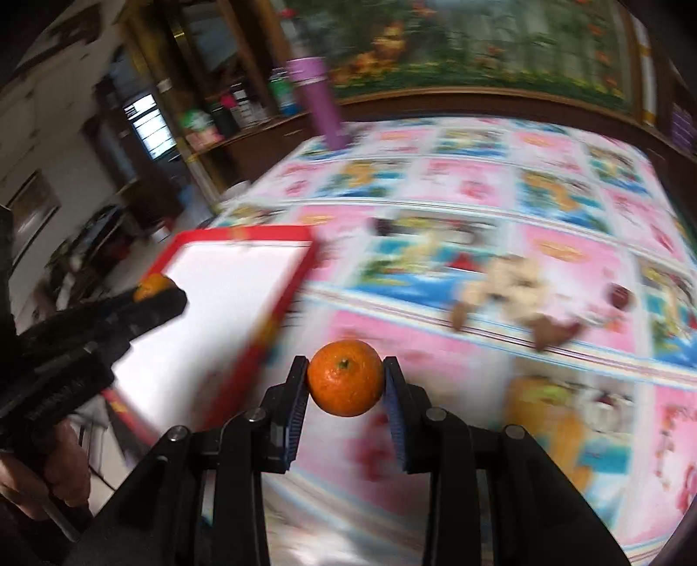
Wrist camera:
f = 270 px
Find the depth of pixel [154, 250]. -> 2554 millimeters
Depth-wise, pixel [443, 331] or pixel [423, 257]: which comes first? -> pixel [443, 331]
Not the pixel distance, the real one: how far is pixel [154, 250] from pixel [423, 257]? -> 3314 millimeters
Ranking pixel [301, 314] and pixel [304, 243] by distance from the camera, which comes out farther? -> pixel [304, 243]
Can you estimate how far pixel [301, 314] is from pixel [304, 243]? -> 90 millimeters
